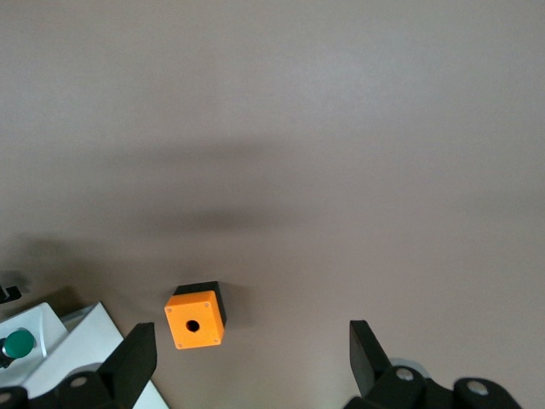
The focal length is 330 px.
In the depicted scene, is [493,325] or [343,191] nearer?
[343,191]

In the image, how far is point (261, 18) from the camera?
43.5cm

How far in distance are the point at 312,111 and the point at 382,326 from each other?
379mm

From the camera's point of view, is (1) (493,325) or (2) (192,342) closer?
(2) (192,342)

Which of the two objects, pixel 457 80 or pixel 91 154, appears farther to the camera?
pixel 91 154

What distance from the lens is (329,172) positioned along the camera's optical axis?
491 millimetres

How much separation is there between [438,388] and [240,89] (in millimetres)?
433

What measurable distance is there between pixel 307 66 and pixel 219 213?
251 mm

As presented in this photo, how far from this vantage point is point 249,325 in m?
0.57

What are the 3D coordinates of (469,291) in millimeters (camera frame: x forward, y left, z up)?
(538, -321, -142)

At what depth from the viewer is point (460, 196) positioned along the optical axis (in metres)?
0.49

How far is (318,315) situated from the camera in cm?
56.3

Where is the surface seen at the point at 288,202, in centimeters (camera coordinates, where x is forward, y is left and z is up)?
(50.7, -2.1, 0.5)

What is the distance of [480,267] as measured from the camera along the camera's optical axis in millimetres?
525

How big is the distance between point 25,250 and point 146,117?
0.32 m

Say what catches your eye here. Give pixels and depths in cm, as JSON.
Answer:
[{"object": "button", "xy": [17, 343], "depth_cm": 43.2}, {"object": "drawer", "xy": [81, 349], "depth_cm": 48.7}]

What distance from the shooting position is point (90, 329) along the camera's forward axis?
519 millimetres

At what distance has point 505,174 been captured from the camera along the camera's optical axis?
1.577 feet
